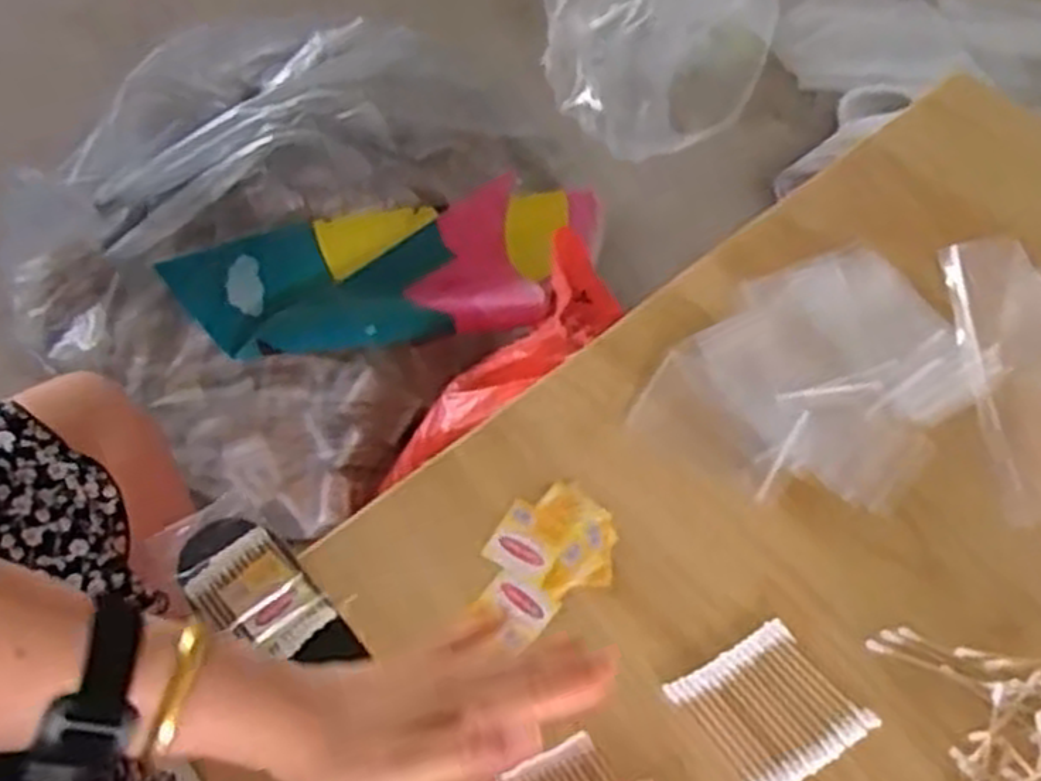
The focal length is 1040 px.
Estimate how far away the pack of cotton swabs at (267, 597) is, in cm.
59.5
